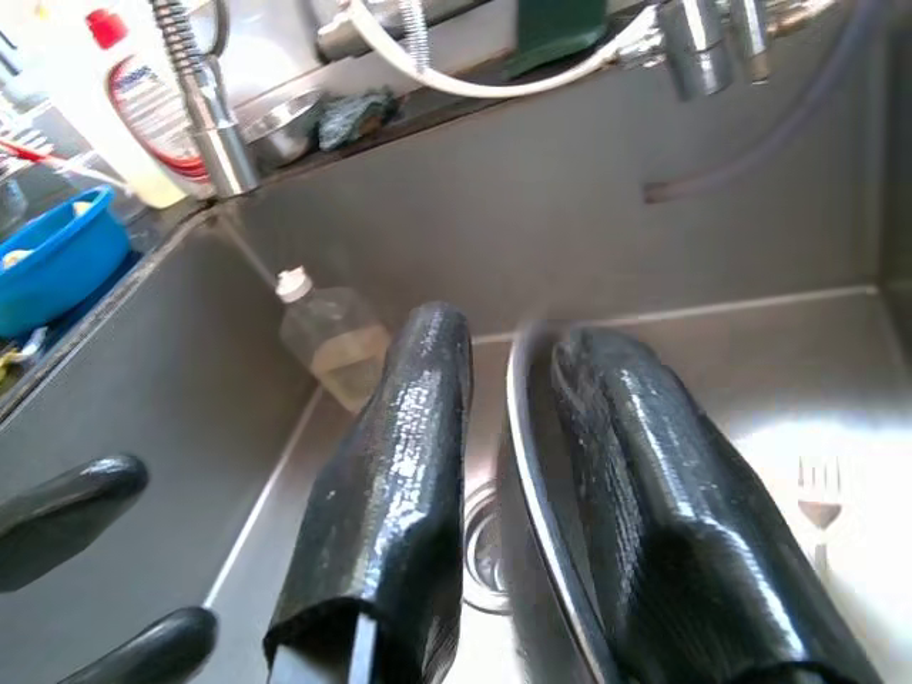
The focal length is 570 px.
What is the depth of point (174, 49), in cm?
25.5
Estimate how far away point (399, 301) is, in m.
0.559
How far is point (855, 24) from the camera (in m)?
0.303
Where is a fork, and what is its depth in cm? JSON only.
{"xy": [818, 473], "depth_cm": 35.2}
